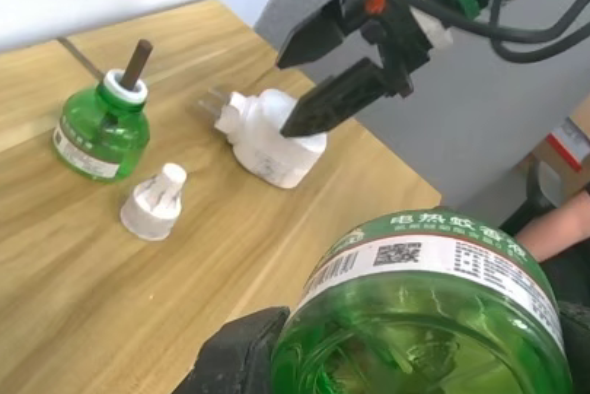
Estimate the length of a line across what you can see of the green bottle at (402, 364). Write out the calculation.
Physical size: about 4.2 cm
Opposite edges: (271, 364), (567, 364)
Apparent size = 567 - 271 = 296 px
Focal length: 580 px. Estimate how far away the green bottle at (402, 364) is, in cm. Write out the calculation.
Depth = focal length * physical size / apparent size = 580 * 4.2 / 296 = 8.2 cm
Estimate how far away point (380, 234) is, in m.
0.092
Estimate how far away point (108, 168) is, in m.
0.303
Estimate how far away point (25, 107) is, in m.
0.305
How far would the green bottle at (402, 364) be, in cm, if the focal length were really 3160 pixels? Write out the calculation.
Depth = focal length * physical size / apparent size = 3160 * 4.2 / 296 = 44.8 cm
